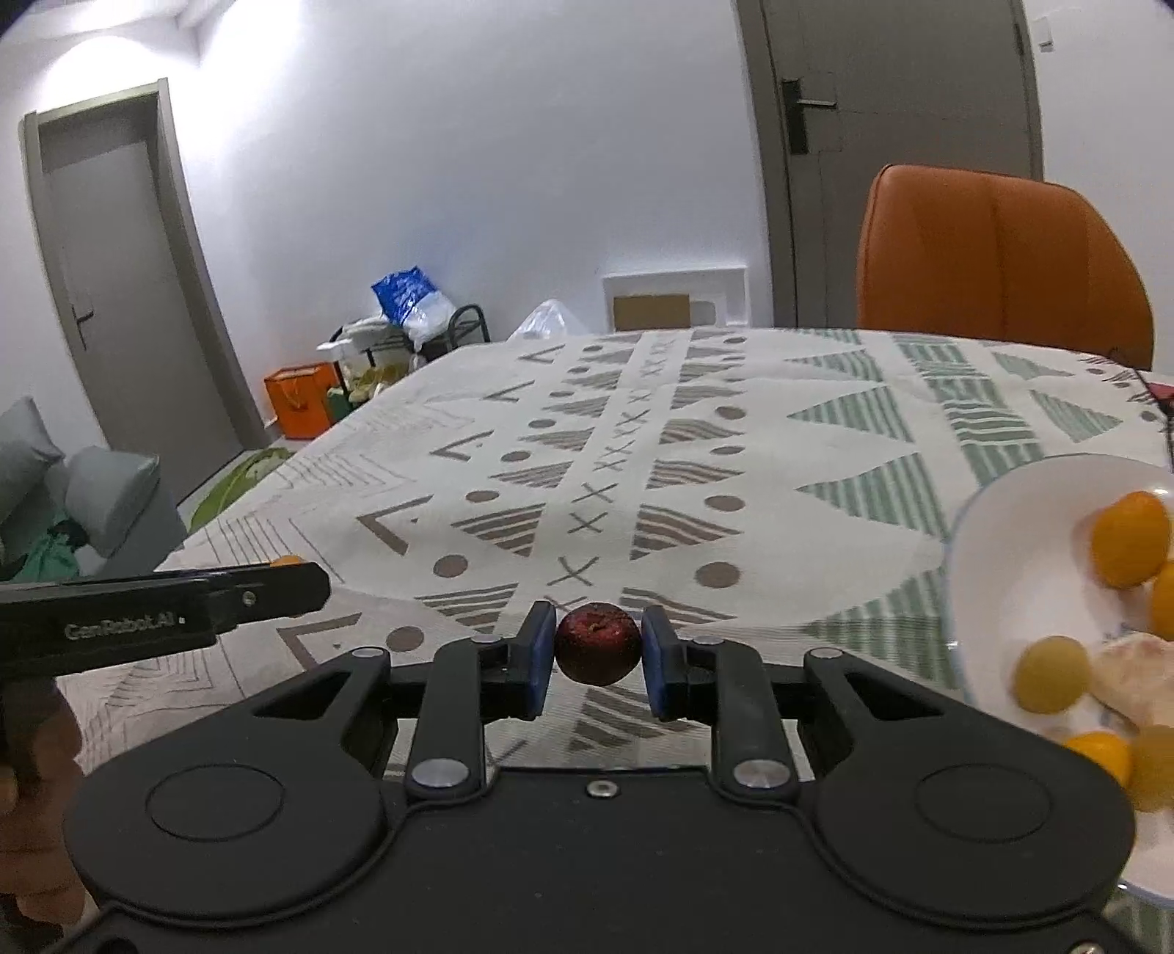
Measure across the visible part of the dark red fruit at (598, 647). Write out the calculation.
Real size ≈ 1.9 cm
Endpoints: (598, 602), (598, 686)
Size in pixels = 686 - 602 = 84 px
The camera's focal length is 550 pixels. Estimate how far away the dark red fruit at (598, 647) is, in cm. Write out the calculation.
Distance from the camera = focal length * real size / size in pixels = 550 * 1.9 / 84 = 12.4 cm
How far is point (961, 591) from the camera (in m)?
0.144
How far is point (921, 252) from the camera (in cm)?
54.6
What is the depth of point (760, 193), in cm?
139.0
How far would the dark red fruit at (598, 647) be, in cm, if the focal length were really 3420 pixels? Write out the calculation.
Distance from the camera = focal length * real size / size in pixels = 3420 * 1.9 / 84 = 77.4 cm
